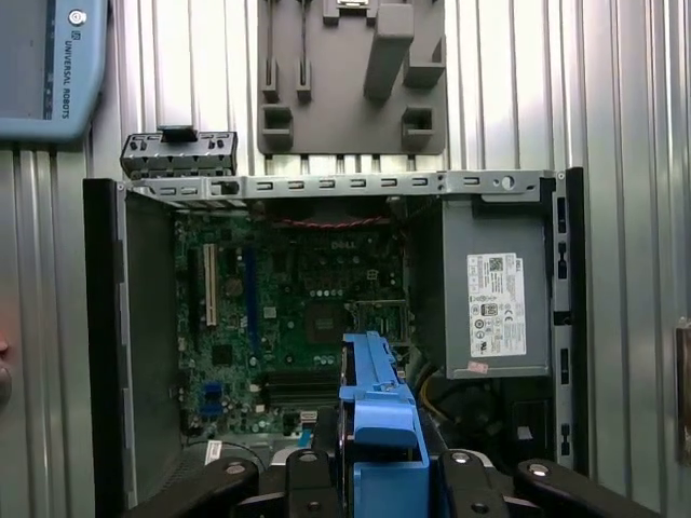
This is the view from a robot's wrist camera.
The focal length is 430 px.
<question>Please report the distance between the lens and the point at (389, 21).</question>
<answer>33.1 cm</answer>
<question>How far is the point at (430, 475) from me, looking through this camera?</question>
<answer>11.6 cm</answer>
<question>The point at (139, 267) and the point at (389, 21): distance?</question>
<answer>27.5 cm</answer>
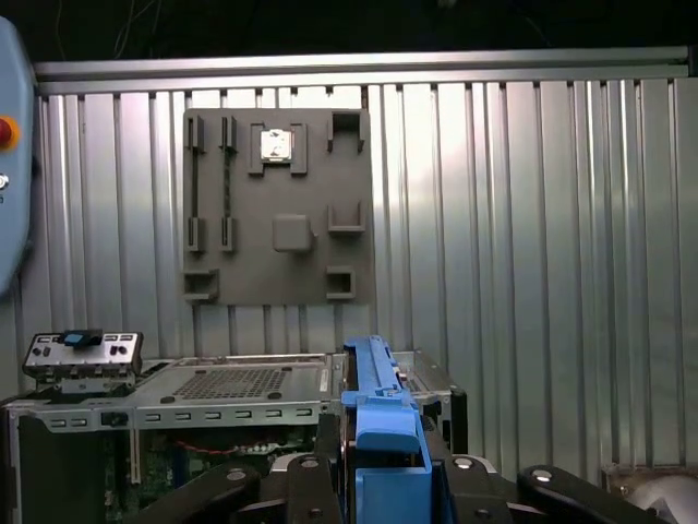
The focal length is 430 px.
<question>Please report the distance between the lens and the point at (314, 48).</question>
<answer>130.3 cm</answer>
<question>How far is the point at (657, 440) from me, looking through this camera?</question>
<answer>49.9 cm</answer>
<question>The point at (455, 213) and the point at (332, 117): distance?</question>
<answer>17.3 cm</answer>
